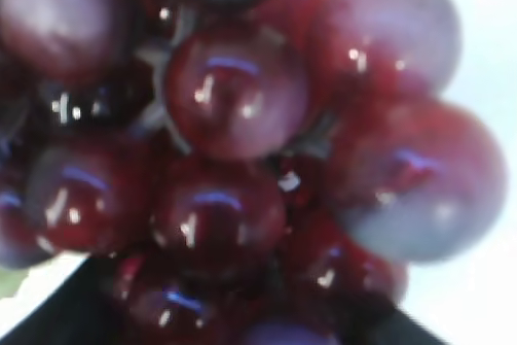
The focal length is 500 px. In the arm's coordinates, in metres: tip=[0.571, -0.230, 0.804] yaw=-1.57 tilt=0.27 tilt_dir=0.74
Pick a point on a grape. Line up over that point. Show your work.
Grape: pixel (222, 135)
Spot straight below the gripper: (209, 262)
Offset right in the image ≈ 0.008 m
Offset up in the image ≈ 0.037 m
Image right, in the arm's axes = (cos(yaw), sin(yaw)) = (cos(-1.57), sin(-1.57)) = (0.001, -1.000)
Image up, in the arm's axes = (-sin(yaw), cos(yaw)) = (1.000, 0.001)
Move = offset right · image right + offset up · image up = 0.008 · (0.001, -1.000) + 0.037 · (1.000, 0.001) = (0.037, -0.008) m
New position = tip + move = (0.571, -0.230) + (0.037, -0.008) = (0.608, -0.238) m
Distance to move = √(0.037² + (-0.008)²) = 0.038 m
Lined up before moving (within 0.02 m)? 0.038 ≥ 0.02, so no
